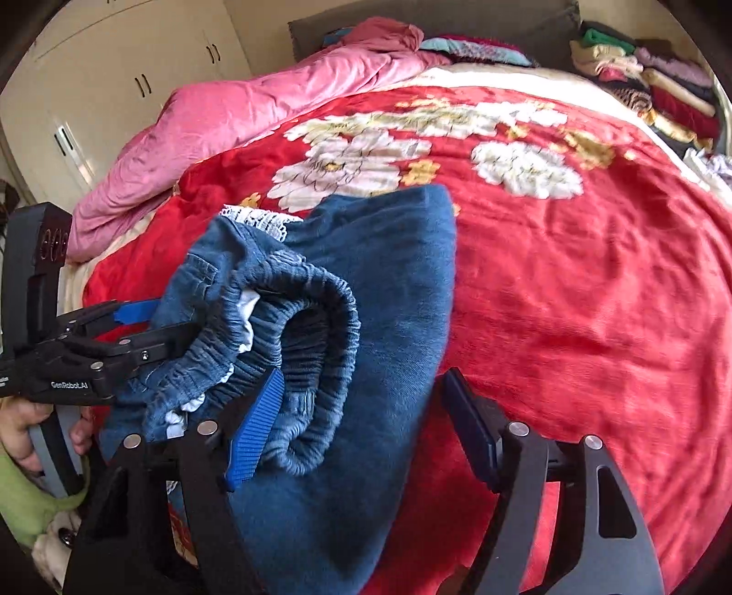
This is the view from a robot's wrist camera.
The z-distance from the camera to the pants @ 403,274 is 5 inches.
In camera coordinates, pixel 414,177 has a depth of 9 inches.
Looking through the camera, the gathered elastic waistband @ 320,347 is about 4 inches away.
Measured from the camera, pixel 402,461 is 4 inches away.
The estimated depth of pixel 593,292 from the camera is 5 inches.
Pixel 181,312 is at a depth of 6 inches.
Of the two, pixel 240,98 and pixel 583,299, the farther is pixel 240,98.
